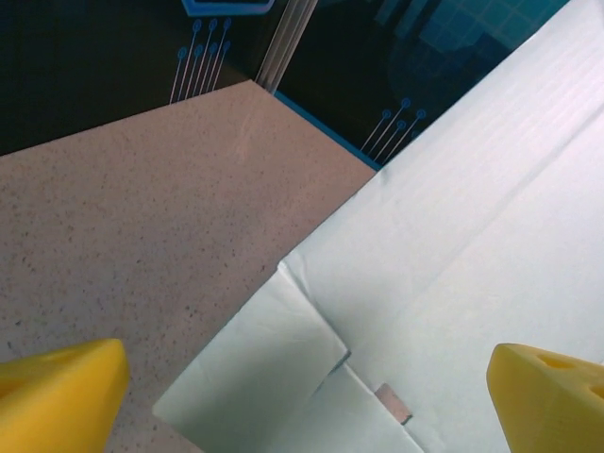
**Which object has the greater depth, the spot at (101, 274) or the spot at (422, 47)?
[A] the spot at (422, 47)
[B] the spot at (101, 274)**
A

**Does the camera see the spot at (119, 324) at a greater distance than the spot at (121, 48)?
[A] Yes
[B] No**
B

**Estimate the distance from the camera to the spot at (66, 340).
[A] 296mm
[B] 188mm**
A

